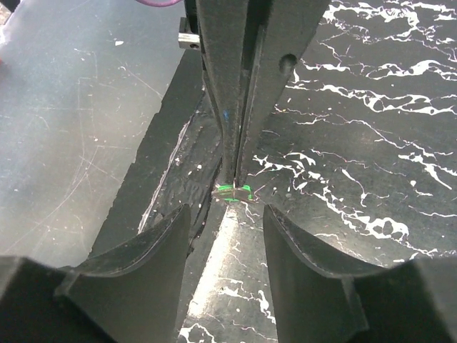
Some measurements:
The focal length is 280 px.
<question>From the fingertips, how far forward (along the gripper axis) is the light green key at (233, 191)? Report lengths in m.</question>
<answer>0.024 m</answer>
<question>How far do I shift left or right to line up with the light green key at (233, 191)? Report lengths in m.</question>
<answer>right: 0.005 m</answer>
